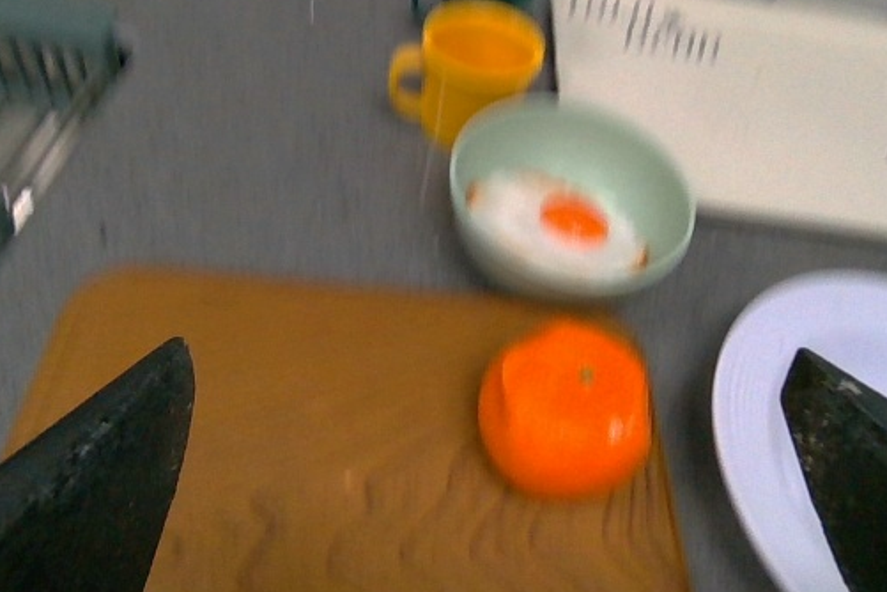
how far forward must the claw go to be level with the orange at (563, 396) Roughly 0.133 m ahead of the tips.
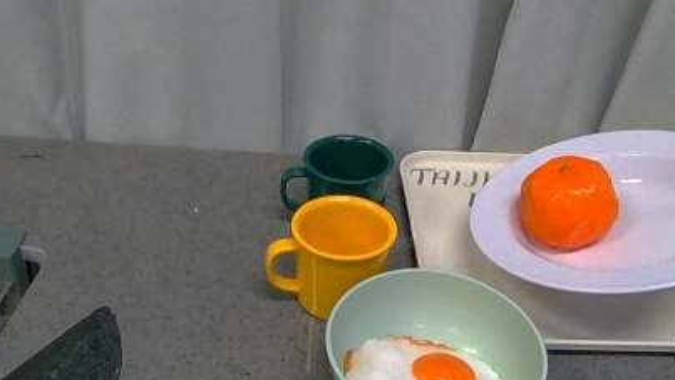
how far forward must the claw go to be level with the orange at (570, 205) Roughly 0.351 m ahead of the tips.
